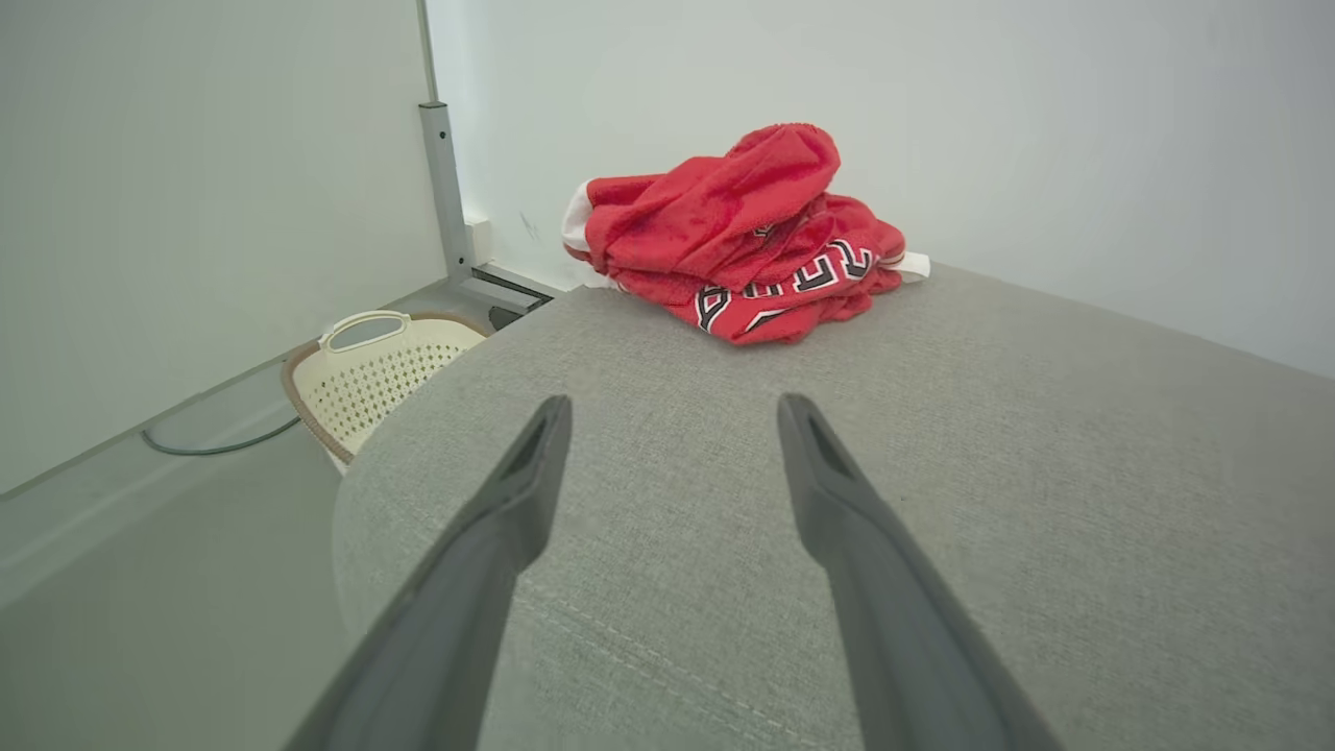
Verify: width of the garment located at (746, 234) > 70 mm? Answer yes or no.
Yes.
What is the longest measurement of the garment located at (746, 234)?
Around 194 mm, longest side.
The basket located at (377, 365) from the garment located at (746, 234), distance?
My estimate is 608 mm.
